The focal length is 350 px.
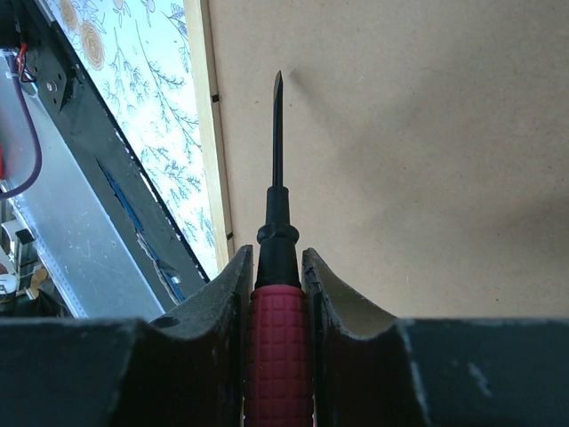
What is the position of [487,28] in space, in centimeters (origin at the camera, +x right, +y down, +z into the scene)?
(7.2, -6.5, 12.1)

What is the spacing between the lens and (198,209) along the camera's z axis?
0.291 meters

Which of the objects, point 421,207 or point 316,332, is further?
point 421,207

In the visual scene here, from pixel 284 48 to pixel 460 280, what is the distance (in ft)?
0.463

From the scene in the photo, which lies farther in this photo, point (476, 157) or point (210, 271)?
point (210, 271)

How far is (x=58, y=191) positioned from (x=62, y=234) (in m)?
0.096

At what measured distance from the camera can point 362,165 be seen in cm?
17.1

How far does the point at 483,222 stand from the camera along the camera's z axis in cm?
14.6

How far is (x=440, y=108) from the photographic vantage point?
13.9 cm

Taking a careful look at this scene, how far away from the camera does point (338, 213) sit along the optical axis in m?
0.191

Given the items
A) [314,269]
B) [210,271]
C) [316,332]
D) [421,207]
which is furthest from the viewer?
[210,271]

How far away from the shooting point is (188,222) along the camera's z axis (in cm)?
31.1

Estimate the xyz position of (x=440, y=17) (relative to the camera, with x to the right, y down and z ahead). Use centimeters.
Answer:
(5.8, -7.3, 12.8)

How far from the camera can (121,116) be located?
0.316 metres

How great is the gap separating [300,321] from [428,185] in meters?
0.088

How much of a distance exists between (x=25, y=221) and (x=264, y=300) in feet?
2.475

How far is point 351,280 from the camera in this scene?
0.204m
